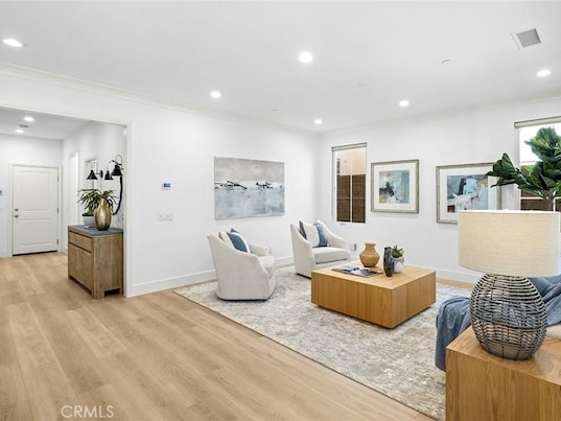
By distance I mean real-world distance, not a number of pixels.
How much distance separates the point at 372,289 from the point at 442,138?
321 centimetres

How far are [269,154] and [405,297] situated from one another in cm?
371

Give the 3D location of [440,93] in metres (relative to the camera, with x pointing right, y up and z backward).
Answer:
(2.13, 1.56, -4.21)

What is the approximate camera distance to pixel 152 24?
2.72m

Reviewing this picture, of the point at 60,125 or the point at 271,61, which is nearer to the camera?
the point at 271,61

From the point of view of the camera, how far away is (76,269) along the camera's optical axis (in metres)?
5.05

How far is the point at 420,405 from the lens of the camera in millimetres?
2026

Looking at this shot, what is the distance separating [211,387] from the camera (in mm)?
2338

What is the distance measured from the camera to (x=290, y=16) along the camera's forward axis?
8.25ft

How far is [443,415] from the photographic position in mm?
1923

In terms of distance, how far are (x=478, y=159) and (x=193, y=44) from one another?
13.9 ft

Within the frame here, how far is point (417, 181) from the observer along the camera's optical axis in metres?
5.45

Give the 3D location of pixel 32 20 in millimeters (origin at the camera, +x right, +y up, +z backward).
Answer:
(-1947, 1503, -2711)

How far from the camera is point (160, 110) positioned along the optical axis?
4736 millimetres

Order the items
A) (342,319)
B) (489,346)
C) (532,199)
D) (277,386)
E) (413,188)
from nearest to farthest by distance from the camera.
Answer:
(489,346) → (277,386) → (342,319) → (532,199) → (413,188)

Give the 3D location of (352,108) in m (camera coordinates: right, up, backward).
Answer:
(1.13, 1.59, -5.01)

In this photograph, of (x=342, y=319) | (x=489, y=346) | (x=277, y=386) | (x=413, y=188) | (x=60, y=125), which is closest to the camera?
(x=489, y=346)

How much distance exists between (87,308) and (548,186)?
552cm

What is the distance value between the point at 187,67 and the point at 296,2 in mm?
1654

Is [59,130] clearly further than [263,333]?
Yes

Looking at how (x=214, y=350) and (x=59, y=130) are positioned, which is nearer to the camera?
(x=214, y=350)

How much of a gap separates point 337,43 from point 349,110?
2.30 metres

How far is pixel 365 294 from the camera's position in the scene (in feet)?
10.9
